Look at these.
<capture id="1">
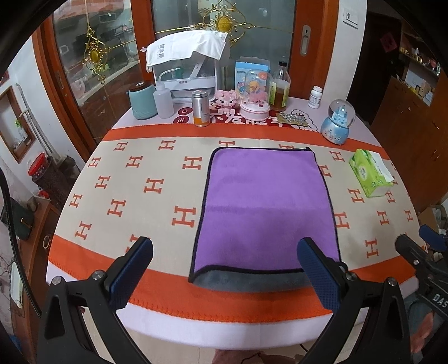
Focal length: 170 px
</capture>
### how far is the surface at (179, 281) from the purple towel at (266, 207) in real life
222mm

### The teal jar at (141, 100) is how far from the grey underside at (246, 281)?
632mm

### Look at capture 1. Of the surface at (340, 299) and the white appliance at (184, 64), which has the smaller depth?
The surface at (340, 299)

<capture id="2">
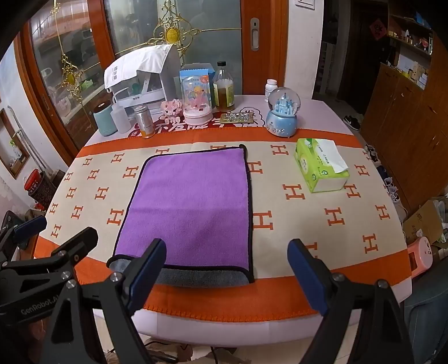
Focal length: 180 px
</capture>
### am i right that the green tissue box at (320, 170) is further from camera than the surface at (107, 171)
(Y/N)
N

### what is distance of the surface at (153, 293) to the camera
260mm

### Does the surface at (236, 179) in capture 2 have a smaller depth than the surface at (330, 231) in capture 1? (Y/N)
N

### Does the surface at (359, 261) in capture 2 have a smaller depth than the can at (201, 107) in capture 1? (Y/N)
Y

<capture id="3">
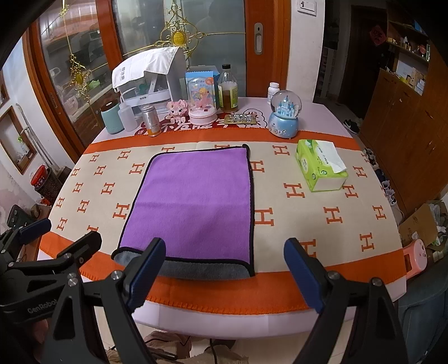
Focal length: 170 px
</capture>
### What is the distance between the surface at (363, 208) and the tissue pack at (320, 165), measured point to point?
181mm

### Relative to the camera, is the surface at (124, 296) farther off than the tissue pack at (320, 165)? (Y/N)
N

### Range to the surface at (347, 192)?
377mm

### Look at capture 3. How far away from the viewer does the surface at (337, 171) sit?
337mm

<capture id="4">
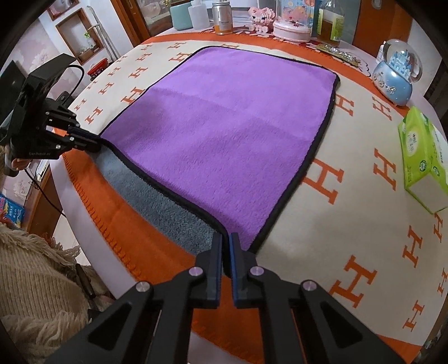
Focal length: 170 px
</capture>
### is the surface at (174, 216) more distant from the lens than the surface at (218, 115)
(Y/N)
N

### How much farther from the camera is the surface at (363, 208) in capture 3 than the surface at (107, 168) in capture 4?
150mm

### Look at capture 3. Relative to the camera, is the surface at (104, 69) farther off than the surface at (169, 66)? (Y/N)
Y

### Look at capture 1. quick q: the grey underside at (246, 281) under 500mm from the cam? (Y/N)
Y

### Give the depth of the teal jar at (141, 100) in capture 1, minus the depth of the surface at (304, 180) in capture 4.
349mm

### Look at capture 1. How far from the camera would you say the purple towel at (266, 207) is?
347mm

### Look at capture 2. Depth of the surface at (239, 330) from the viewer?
214mm

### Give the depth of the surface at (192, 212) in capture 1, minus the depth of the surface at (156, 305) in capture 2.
102mm

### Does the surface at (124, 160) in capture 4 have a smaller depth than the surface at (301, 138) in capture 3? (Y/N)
Y

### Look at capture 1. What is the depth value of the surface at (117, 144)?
493mm

